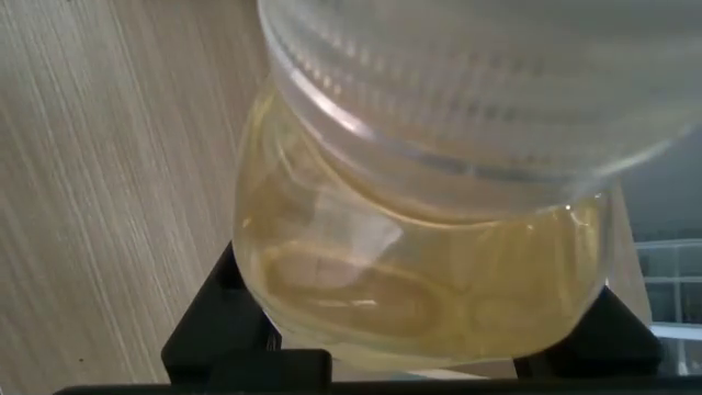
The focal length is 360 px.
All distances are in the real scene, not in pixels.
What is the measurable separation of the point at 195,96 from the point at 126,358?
22.7 cm

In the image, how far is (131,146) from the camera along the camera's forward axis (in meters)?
0.287

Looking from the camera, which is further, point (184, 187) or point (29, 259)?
point (184, 187)

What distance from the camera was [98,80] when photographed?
276 mm

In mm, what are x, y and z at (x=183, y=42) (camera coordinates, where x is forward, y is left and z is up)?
(333, 155, 140)

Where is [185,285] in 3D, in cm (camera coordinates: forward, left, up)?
(30.6, 14.1, -7.9)

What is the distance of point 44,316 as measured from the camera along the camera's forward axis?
0.785 feet

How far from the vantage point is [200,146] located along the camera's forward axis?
33.1cm

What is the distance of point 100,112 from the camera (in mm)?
274

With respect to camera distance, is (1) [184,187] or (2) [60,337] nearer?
(2) [60,337]

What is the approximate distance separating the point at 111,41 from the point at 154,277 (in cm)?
19.2

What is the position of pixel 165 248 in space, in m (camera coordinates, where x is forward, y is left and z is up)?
(0.297, 0.155, -0.046)

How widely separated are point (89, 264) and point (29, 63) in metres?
0.146

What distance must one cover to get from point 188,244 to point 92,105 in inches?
5.11

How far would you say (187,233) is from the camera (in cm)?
31.2

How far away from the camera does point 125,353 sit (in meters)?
0.270

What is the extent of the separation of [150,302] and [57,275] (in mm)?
66

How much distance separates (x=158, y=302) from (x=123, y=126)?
144 millimetres

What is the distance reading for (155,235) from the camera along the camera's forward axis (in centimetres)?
29.3

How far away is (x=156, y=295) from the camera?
0.289m
